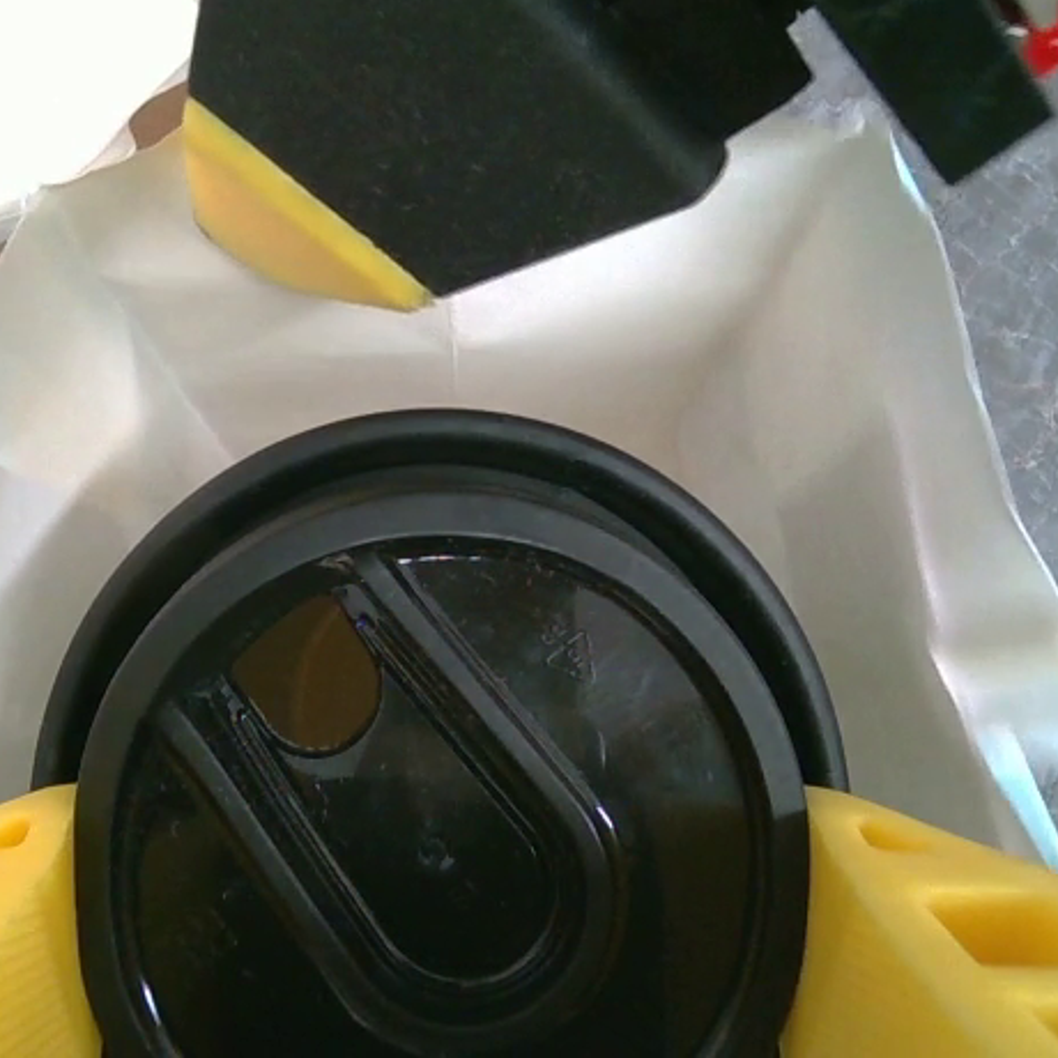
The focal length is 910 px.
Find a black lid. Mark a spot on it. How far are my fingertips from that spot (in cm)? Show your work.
Where the fingertips would meet: pixel (439, 842), depth ≈ 9.4 cm
Black lid: pixel (442, 780), depth ≈ 8.6 cm
Forward = object depth − fingertip depth = 8.6 − 9.4 = -0.8 cm
Right of the fingertips ≈ 0.0 cm
Down from the fingertips ≈ -0.9 cm
Straight-line distance = √(forward² + right² + down²) = √((-0.8)² + 0.0² + (-0.9)²) = 1.2 cm
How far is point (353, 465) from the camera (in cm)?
9.3
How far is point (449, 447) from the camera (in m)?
0.09
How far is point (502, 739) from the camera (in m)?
0.08
